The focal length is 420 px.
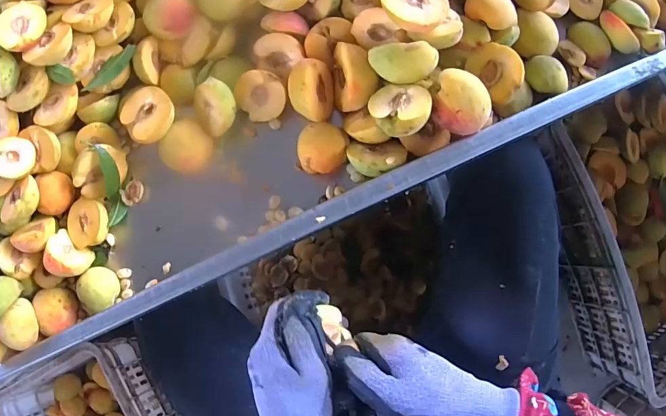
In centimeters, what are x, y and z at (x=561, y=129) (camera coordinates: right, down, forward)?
(35.4, -12.9, 56.7)

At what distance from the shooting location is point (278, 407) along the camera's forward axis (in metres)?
0.279

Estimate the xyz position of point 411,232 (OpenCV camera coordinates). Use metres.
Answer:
(0.124, 0.036, 0.652)

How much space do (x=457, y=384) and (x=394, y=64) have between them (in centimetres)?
28.0

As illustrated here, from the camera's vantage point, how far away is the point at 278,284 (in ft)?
2.166

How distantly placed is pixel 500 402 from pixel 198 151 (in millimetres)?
390

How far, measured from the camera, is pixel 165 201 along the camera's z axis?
1.570ft

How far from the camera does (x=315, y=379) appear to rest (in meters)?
0.283

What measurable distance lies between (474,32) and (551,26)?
120 mm

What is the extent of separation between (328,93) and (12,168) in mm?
380

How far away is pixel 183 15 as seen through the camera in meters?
0.438

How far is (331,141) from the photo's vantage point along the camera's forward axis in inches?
16.82

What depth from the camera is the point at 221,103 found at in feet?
1.403

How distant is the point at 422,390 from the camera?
0.865ft

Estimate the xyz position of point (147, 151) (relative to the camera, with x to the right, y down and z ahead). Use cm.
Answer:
(-22.9, -7.6, 48.8)

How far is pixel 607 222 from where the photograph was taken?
0.539 m

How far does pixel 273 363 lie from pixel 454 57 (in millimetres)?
364
